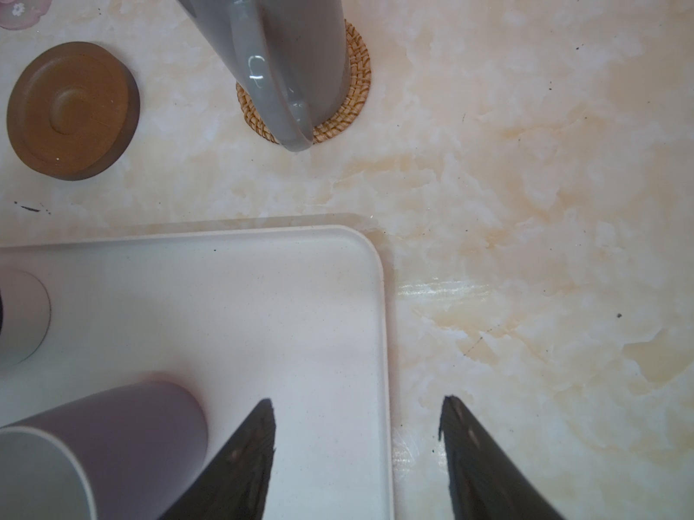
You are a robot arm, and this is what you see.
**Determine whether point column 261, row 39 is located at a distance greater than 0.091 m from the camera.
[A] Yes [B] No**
[A] Yes

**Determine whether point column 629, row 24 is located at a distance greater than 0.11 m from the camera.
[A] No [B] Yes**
[B] Yes

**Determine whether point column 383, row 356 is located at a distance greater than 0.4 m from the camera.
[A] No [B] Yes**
[A] No

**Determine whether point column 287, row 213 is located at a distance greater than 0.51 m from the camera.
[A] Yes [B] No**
[B] No

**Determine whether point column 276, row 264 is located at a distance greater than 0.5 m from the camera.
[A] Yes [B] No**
[B] No

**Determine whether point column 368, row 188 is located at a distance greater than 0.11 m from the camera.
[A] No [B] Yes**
[B] Yes

